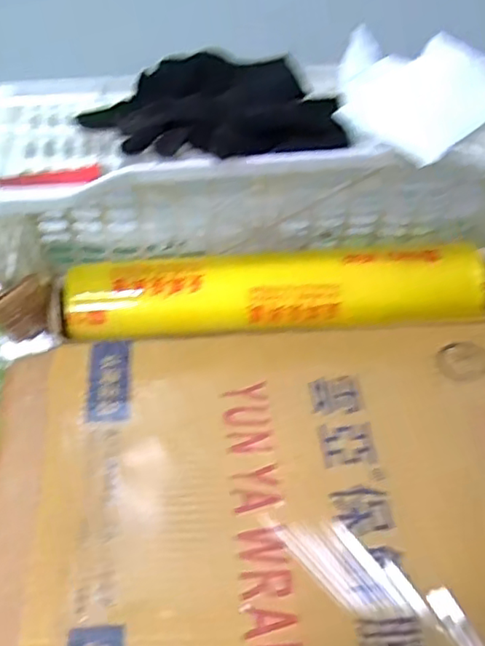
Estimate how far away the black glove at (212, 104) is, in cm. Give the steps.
Endpoints: (75, 121), (344, 129)
Physical size ≈ 22.2 cm
Size in pixels = sqrt((344 - 75)^2 + (129 - 121)^2) = 269 px
Focal length ≈ 590 px
Distance = focal length * physical size / size in pixels = 590 * 22.2 / 269 = 48.7 cm
